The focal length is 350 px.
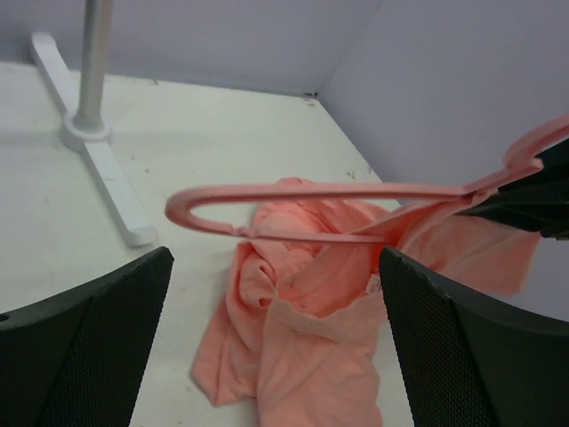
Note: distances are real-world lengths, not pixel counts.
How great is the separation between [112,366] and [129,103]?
527mm

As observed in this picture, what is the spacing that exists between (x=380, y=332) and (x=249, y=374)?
0.235 metres

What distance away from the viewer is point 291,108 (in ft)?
2.645

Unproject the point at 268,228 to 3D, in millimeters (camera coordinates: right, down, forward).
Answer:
(-28, 16, 465)

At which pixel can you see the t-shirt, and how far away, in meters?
(329,320), 0.306 meters

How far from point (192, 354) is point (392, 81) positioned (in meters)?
0.737

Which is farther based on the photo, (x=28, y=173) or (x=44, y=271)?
(x=28, y=173)

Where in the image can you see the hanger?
[356,191]

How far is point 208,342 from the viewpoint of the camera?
0.367m

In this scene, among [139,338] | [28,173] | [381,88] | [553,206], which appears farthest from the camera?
[381,88]

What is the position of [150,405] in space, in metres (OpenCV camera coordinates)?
(-0.126, 0.170, 0.309)

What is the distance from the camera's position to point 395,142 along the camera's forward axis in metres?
0.833

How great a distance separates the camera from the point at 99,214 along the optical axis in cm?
39.7

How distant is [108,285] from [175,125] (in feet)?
1.649

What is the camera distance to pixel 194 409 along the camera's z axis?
32.4cm

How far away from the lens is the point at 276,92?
2.764ft

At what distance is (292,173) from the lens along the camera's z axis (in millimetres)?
648

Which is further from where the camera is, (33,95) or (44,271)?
(33,95)

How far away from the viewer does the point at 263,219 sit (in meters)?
0.493
